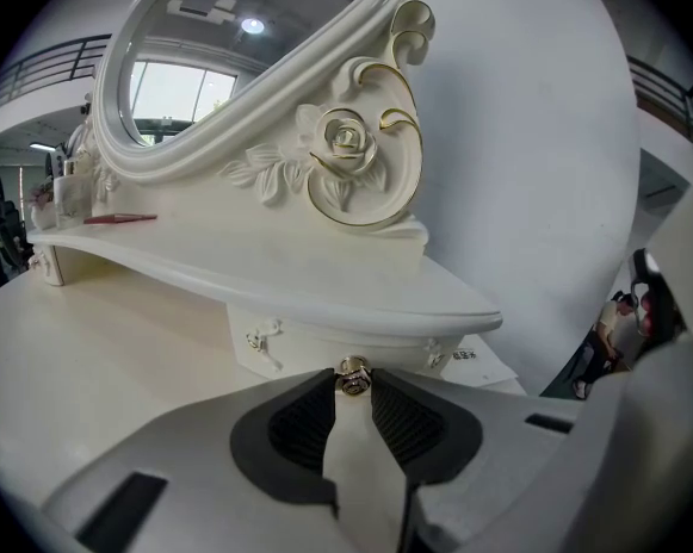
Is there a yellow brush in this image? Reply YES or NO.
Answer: NO
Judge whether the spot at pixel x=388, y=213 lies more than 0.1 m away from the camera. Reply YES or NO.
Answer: YES
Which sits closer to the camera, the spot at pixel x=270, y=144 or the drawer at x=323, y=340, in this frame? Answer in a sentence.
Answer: The closer one is the drawer at x=323, y=340.
